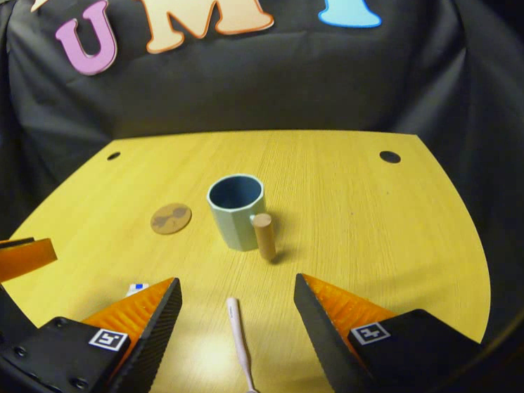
### From where this photo was taken, how far away is the slim pale pink toothbrush at (241,347)?
[1] 12 in
[2] 7 in
[3] 5 in
[2]

### How far into the scene is the round brown coaster at (171,218), counting from the camera?
[1] 30 in
[2] 16 in
[2]

### Check whether the width of the pale grey-green cup at (235,210) is under 5 in.
[1] No
[2] Yes
[2]

